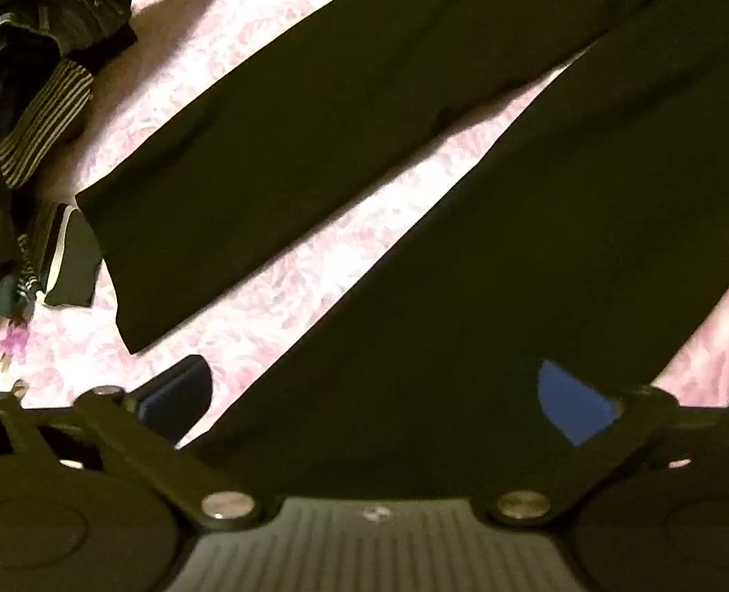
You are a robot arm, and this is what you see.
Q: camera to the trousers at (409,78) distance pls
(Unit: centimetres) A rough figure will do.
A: around 35 centimetres
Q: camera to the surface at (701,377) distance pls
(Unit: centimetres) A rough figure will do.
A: around 25 centimetres
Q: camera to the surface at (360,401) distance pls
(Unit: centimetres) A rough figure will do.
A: around 30 centimetres
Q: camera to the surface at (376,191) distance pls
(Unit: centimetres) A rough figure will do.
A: around 34 centimetres
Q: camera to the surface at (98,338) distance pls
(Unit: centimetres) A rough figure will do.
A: around 37 centimetres
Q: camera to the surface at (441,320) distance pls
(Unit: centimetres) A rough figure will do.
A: around 30 centimetres
